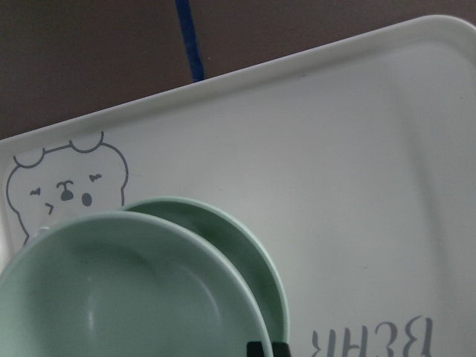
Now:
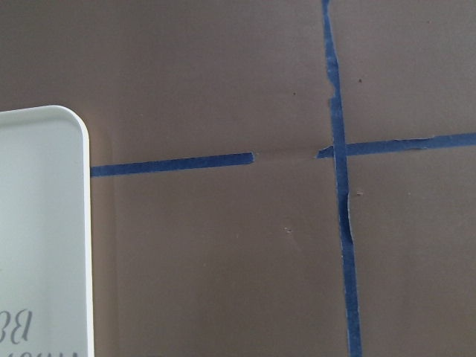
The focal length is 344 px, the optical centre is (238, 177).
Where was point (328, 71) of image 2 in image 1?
out of view
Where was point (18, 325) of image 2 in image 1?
[411, 339]
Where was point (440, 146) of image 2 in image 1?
out of view
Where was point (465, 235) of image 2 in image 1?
out of view
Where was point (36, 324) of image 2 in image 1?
[441, 335]
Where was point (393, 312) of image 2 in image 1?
out of view
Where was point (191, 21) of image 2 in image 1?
out of view
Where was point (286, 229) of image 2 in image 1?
out of view
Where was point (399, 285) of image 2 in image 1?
out of view
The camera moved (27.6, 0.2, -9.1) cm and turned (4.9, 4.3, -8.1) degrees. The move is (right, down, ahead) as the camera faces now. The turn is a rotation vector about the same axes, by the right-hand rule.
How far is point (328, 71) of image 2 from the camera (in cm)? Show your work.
Same point in image 1: out of view, so can't triangulate
Estimated depth ~ 29.5 cm
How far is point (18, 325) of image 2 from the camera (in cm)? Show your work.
Same point in image 1: (411, 339)
Lens distortion: small
With the camera's turn undone = (411, 339) rotated by (-4.9, -4.3, 8.1) degrees = (361, 392)
Shift in x = 361 - 18 = 343 px
Pixels from centre = 361 - 238 = 123 px
Depth = (focal length * move right - pixels from centre * move ahead) / shift = (344 * 27.6 - 123 * (-9.1)) / 343 = (9494.4 - (-1119.3)) / 343 = 10613.7 / 343 = 30.9 cm
